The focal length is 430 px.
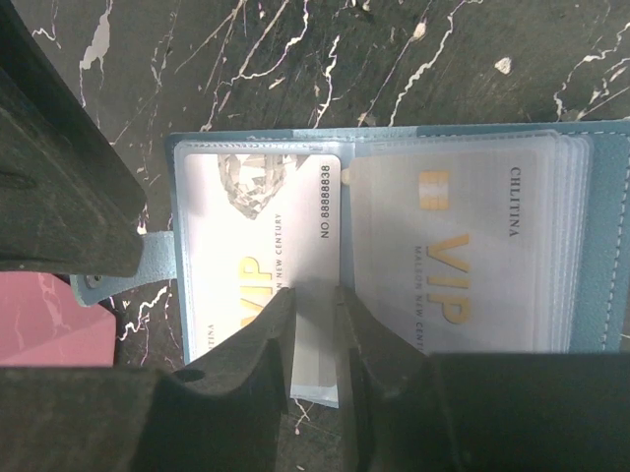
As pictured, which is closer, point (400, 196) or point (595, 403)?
point (595, 403)

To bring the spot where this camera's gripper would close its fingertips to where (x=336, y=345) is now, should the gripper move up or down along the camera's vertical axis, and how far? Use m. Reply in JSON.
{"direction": "down", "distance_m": 0.018}

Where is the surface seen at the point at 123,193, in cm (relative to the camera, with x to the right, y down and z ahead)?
(-6.8, -1.5, 15.2)

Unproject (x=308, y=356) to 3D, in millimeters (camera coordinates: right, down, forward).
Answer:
(-2, 44, 155)

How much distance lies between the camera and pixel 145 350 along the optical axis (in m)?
0.214

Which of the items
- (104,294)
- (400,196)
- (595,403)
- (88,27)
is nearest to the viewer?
(595,403)

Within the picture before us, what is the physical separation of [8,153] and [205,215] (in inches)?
2.74

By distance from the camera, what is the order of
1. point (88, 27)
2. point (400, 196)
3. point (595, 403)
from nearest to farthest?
point (595, 403)
point (400, 196)
point (88, 27)

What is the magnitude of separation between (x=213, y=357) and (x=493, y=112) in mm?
100

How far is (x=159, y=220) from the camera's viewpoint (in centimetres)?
19.1

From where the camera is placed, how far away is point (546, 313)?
112 millimetres

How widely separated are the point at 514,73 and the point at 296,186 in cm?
7.2

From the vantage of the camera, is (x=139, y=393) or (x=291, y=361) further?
(x=291, y=361)

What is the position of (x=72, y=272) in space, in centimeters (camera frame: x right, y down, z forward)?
(-6.5, 1.0, 11.4)

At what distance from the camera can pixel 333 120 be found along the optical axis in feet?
0.475

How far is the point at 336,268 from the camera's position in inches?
5.66

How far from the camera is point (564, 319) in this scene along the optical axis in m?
0.112

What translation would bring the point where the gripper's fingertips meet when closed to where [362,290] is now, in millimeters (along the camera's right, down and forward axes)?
(22, -2, -12)

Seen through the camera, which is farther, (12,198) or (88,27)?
(88,27)

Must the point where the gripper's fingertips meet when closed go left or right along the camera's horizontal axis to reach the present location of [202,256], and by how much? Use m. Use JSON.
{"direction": "left", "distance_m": 0.037}

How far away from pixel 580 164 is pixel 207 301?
0.131 meters

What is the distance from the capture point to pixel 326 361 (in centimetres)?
15.3

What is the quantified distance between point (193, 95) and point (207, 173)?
3.7 cm

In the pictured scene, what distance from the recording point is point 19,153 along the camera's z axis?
0.321 ft

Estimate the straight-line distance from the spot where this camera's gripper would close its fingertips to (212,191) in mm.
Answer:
48

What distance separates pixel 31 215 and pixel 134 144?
0.307 feet

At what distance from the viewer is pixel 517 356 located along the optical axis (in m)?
0.034
